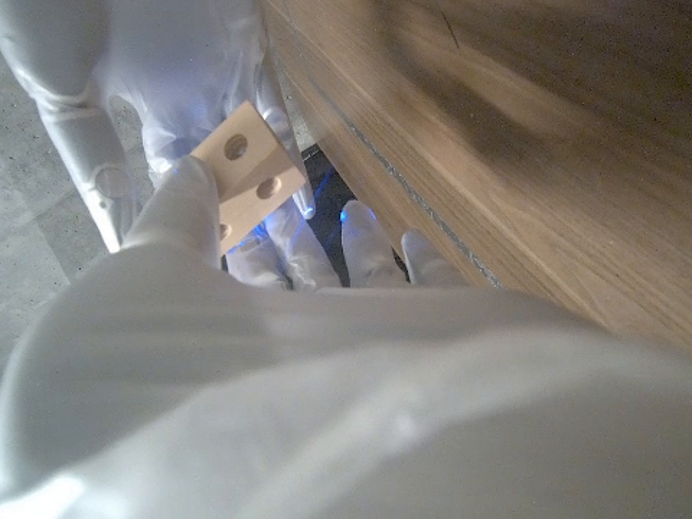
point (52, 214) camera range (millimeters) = 710
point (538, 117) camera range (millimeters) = 172
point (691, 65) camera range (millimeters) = 111
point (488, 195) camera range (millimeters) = 250
